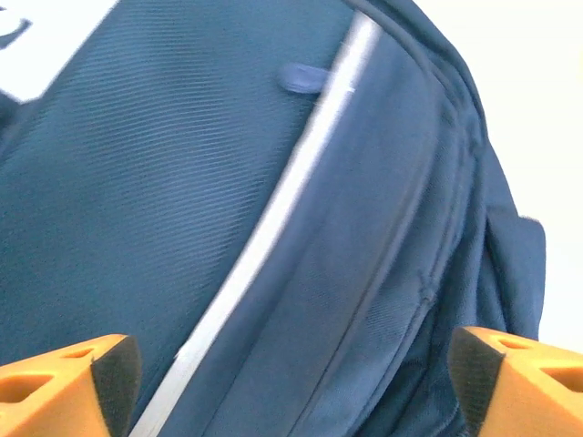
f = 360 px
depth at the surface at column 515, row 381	0.068 m
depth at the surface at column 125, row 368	0.088 m
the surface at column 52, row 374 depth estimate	0.070 m
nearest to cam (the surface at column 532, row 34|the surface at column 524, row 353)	The surface at column 524, row 353
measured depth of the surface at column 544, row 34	0.249 m
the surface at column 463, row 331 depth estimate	0.087 m
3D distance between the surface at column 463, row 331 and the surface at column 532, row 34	0.260 m
